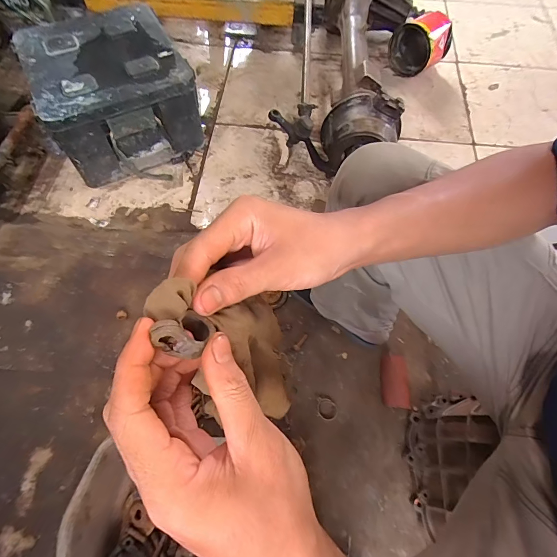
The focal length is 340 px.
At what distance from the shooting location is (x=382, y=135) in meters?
0.778

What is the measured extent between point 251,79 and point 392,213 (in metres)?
1.114

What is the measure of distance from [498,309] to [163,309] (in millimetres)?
350

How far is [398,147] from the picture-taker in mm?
353

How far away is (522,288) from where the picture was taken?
344 millimetres

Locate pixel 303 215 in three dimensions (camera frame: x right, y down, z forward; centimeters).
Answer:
(1.6, -4.0, 21.5)

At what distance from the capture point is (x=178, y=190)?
0.938 meters

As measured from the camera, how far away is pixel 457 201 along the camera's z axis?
27.1 cm

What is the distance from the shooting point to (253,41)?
1226 mm

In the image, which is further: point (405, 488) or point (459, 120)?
point (459, 120)

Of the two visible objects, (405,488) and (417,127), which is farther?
(417,127)

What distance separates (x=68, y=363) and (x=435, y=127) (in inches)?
47.25

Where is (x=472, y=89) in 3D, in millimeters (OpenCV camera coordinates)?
(651, -635, 1137)

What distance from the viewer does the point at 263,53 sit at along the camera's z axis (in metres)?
1.218

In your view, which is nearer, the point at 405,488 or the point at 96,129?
the point at 405,488

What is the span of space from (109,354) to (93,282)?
0.593 feet

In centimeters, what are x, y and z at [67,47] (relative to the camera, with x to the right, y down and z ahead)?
(-52.2, -57.1, 81.5)

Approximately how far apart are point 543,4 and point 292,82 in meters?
1.037

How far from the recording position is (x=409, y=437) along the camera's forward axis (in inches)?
26.30

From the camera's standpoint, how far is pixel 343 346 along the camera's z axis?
753 millimetres

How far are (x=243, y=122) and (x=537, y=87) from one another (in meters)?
0.991

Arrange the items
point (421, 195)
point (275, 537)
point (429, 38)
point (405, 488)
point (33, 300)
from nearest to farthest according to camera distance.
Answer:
point (275, 537) → point (421, 195) → point (405, 488) → point (33, 300) → point (429, 38)

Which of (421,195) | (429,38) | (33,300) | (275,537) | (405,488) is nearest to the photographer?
(275,537)
